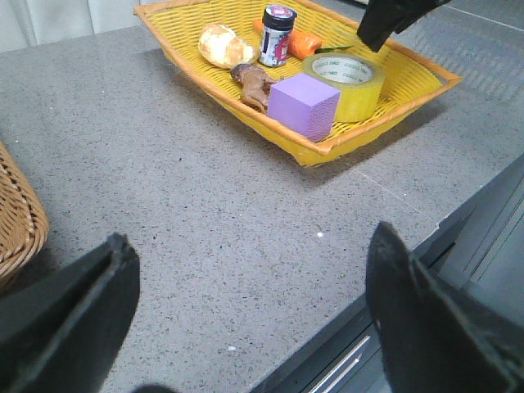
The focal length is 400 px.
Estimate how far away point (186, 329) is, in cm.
30.6
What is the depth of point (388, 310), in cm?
9.4
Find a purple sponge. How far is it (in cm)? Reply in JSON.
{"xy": [303, 105], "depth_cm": 43.9}
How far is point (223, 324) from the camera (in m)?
0.311
